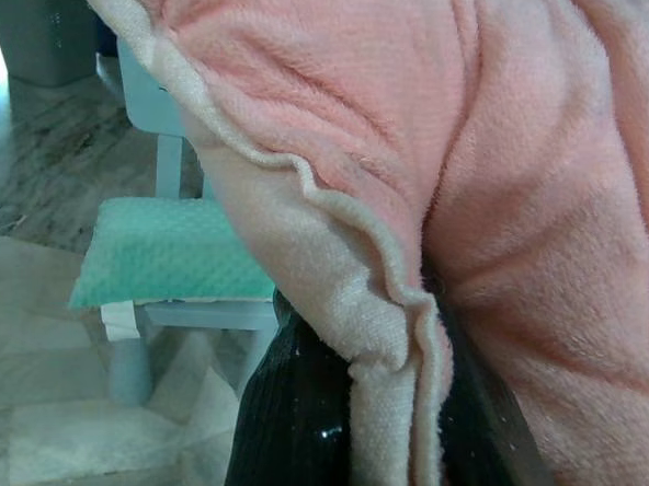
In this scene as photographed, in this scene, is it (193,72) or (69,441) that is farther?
(69,441)

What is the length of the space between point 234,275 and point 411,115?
0.705 m

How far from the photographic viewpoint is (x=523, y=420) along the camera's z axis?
0.201ft

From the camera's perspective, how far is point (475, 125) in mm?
81

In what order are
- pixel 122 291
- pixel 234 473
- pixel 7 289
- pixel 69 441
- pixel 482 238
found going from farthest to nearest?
pixel 7 289, pixel 69 441, pixel 122 291, pixel 482 238, pixel 234 473

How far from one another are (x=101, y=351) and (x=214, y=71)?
3.548 ft

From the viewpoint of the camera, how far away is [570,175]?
7.6 cm

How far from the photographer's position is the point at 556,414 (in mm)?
71

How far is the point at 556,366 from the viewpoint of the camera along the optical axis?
7.3 cm

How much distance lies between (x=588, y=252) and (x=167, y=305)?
2.412 feet

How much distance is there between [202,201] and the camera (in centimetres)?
88.6

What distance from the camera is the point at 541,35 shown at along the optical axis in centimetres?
8.5

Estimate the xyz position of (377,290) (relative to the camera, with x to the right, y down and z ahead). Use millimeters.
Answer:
(7, 6, 60)

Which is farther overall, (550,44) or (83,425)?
(83,425)

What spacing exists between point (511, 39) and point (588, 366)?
2.34 inches

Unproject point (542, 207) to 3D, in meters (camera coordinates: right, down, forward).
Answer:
(0.037, -0.006, 0.076)

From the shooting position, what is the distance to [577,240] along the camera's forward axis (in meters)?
0.073

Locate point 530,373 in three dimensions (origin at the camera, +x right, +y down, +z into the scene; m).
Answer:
(0.035, 0.022, 0.074)

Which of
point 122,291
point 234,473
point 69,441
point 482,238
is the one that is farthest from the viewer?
point 69,441

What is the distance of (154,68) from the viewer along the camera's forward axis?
0.069m

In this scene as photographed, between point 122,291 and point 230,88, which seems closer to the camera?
point 230,88
